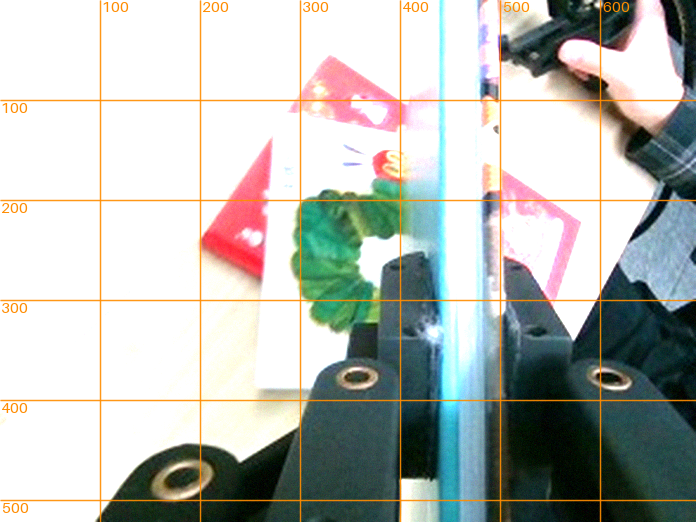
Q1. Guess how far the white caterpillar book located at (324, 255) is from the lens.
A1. Somewhere near 33.3 cm.

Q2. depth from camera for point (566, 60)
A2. The camera is 38.6 cm from point (566, 60).

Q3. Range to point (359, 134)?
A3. I'd say 36.8 cm.

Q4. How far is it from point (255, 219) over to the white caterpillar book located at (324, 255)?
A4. Approximately 5.1 cm.

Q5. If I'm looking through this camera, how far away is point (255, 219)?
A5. About 34.3 cm from the camera.

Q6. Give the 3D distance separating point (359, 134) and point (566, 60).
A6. About 17.6 cm.

